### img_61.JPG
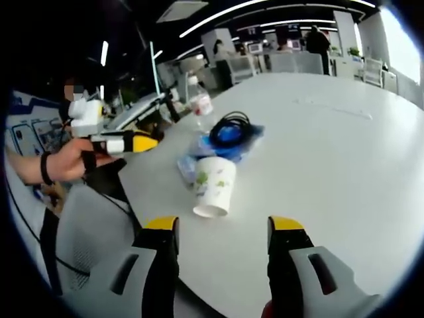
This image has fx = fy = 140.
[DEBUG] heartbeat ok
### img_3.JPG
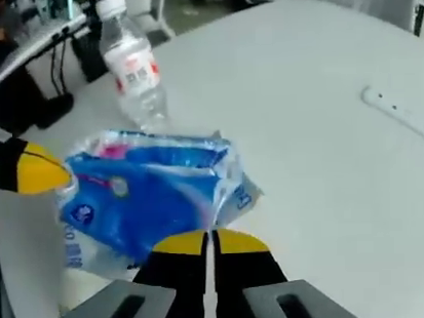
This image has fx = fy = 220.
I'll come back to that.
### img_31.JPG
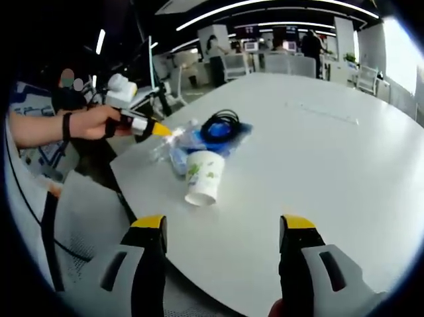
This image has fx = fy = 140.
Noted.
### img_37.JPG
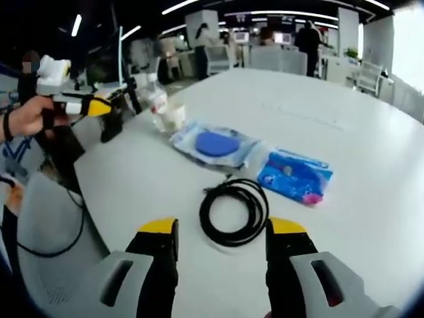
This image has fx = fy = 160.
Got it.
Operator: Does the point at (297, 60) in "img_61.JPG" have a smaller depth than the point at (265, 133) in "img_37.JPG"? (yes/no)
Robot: no
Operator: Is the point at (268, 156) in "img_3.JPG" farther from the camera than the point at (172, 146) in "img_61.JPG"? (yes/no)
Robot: no
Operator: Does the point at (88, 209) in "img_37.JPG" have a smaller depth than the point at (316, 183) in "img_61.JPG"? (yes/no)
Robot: no
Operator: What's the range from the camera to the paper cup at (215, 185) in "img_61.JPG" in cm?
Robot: 19.7
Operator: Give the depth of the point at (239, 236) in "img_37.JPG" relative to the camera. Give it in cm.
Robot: 20.2
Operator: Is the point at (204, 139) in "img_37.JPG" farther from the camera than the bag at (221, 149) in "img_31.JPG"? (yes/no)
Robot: yes
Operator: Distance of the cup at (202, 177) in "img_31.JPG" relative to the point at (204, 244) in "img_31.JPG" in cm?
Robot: 10.8
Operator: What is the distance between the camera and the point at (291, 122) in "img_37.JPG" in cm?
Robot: 40.5
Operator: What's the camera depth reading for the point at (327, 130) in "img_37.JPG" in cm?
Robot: 35.5
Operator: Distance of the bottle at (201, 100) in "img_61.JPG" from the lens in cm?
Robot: 36.8
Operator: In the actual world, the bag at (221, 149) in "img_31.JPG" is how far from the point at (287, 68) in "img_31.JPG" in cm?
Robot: 100.9
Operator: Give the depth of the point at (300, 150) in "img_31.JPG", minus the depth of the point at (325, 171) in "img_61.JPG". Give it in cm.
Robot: 8.1
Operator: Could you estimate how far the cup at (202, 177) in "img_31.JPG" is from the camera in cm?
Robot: 21.9
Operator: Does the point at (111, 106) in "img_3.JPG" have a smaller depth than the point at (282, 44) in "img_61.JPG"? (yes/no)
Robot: yes
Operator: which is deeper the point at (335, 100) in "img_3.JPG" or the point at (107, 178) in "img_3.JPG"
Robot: point at (335, 100) in "img_3.JPG"
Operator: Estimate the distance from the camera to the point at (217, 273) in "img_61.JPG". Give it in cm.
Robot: 13.8
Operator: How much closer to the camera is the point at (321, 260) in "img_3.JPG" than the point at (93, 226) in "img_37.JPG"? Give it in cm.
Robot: 8.2
